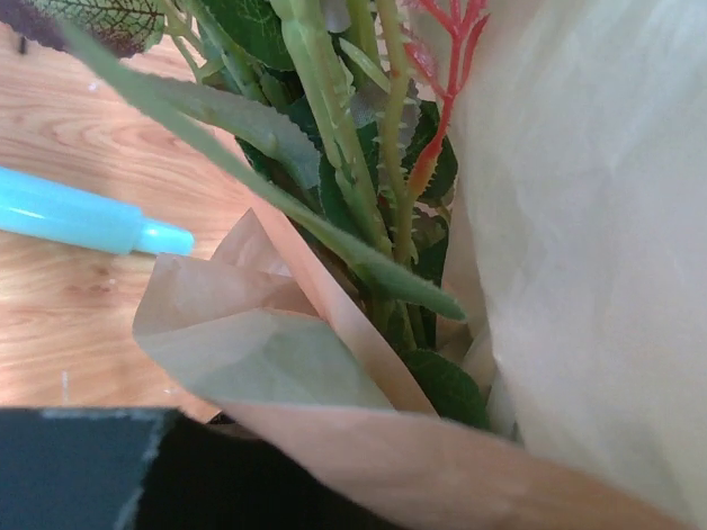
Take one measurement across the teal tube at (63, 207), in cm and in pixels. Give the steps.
True span ~ 3.1 cm
Edges: (56, 241), (68, 187)
Apparent span = sqrt((68 - 56)**2 + (241 - 187)**2) = 55 px
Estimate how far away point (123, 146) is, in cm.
32.8
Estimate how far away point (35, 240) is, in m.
0.28
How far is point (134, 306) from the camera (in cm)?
30.7
